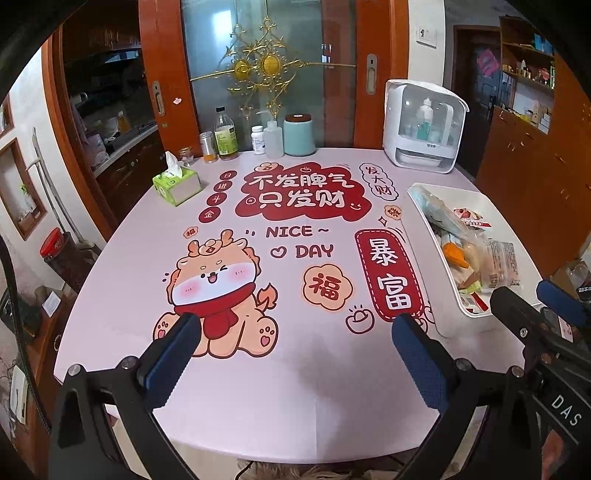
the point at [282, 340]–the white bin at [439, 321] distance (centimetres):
23.8
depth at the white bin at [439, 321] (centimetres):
27.6
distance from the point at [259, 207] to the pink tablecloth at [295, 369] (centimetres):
37.2
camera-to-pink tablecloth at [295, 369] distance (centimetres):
26.4
